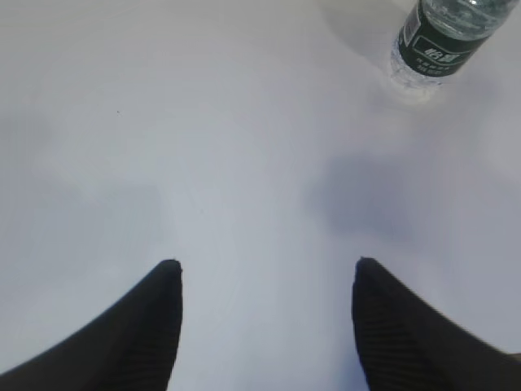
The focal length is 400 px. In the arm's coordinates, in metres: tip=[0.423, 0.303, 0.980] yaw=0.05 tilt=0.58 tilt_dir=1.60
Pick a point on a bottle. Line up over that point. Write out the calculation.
Bottle: at (442, 32)
Spot straight below the gripper: (261, 275)
Error right in the image ≈ 0.122 m
Error up in the image ≈ 0.165 m
Image right, in the arm's axes = (cos(yaw), sin(yaw)) = (cos(0.05), sin(0.05)) = (0.999, 0.050)
Image up, in the arm's axes = (-sin(yaw), cos(yaw)) = (-0.050, 0.999)
Move = error right * image right + error up * image up = 0.122 * (0.999, 0.050) + 0.165 * (-0.050, 0.999) = (0.114, 0.171) m
Goal = tip + move = (0.423, 0.303) + (0.114, 0.171) = (0.537, 0.474) m
Distance to move = sqrt(0.114^2 + 0.171^2) = 0.206 m
Already lined up (within 0.02 m)? 0.206 >= 0.02, so no
